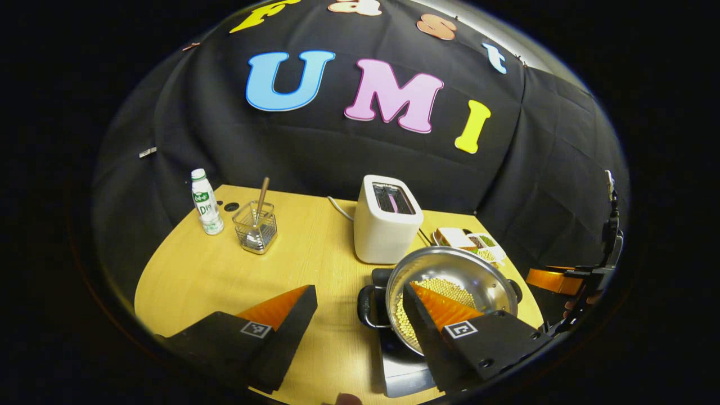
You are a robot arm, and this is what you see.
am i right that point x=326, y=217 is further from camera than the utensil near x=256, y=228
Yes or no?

Yes.

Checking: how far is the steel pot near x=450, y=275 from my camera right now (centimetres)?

33 centimetres.

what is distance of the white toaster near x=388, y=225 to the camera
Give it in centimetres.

35 centimetres.

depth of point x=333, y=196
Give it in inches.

32 inches.

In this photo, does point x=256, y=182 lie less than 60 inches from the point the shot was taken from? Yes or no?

Yes.

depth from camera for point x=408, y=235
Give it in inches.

15 inches.

